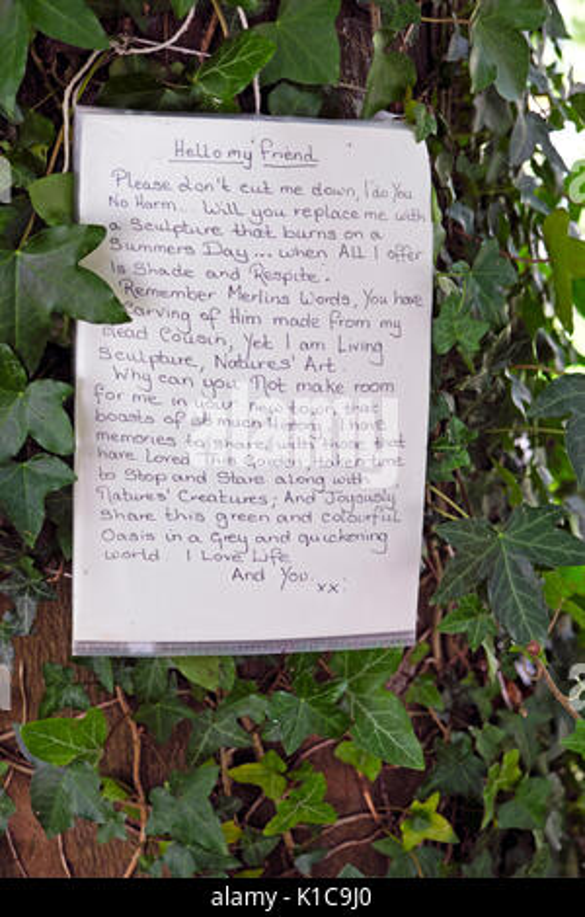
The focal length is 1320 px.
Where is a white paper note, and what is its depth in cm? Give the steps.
Position in the image: (250, 385)
Opposite edges: (238, 650), (262, 119)
Span in the image = √((262 - 238)² + (650 - 119)²) = 532 px
Actual span ≈ 21.6 cm
Depth = focal length · actual span / span in the image = 1320 · 21.6 / 532 = 53.6 cm
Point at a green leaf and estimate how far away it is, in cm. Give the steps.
Position in the image: (517, 598)
Opposite edges: (502, 543), (539, 642)
Span in the image = √((539 - 502)² + (642 - 543)²) = 106 px
Actual span ≈ 4.4 cm
Depth = focal length · actual span / span in the image = 1320 · 4.4 / 106 = 54.8 cm
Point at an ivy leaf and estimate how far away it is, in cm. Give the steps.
Position in the image: (188, 812)
Opposite edges: (172, 775), (211, 853)
Span in the image = √((211 - 172)² + (853 - 775)²) = 87 px
Actual span ≈ 3.7 cm
Depth = focal length · actual span / span in the image = 1320 · 3.7 / 87 = 56.1 cm
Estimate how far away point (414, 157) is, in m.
0.549
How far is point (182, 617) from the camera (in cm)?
54.0
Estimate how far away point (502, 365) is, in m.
0.594
